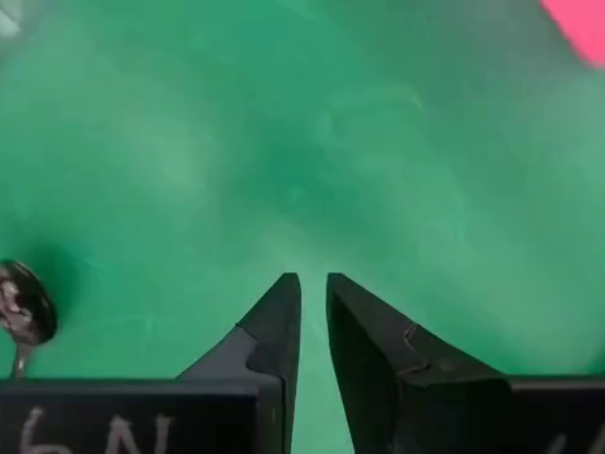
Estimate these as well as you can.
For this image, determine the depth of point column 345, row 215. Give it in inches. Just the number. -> 9.1
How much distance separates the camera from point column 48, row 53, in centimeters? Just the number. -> 21.3
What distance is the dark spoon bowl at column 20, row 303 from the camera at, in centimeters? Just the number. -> 21.8
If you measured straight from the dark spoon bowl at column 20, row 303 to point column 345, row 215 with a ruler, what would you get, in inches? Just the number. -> 7.3
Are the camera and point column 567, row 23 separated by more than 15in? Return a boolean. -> false
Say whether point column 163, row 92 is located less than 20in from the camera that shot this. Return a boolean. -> true
